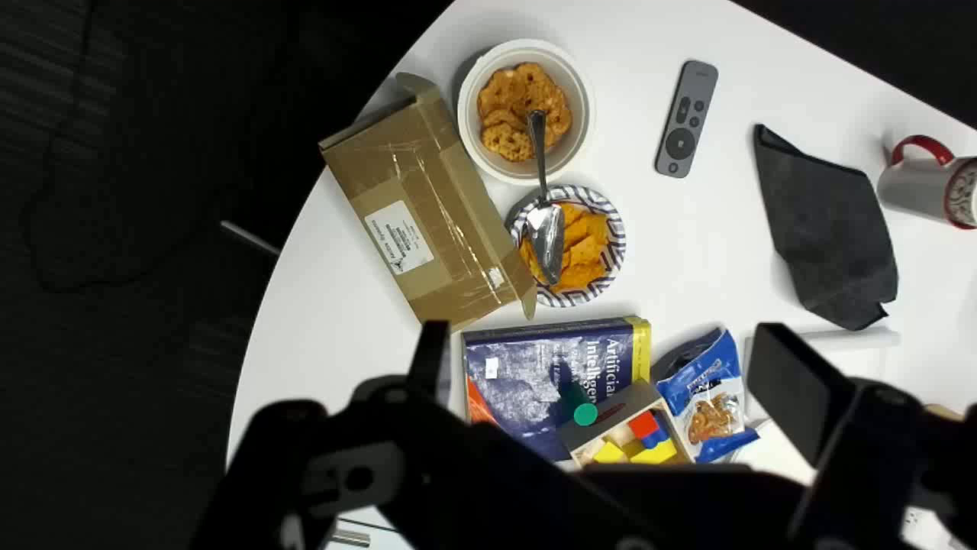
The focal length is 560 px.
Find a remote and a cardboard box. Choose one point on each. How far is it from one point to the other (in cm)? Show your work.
Remote: pixel (687, 118), depth: about 68.9 cm
Cardboard box: pixel (427, 214), depth: about 62.2 cm
Difference in the image plane: about 33.6 cm
Depth difference = 68.9 - 62.2 = 6.7 cm
Total distance = sqrt(difference in the image plane^2 + depth difference^2) = sqrt(33.6^2 + 6.7^2) = 34.3 cm
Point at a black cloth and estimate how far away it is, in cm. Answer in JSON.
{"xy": [828, 230], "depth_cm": 73.0}
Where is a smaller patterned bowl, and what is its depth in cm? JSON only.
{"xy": [615, 244], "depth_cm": 70.3}
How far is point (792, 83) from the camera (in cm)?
69.8
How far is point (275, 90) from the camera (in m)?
1.369
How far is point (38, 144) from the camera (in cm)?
133.5
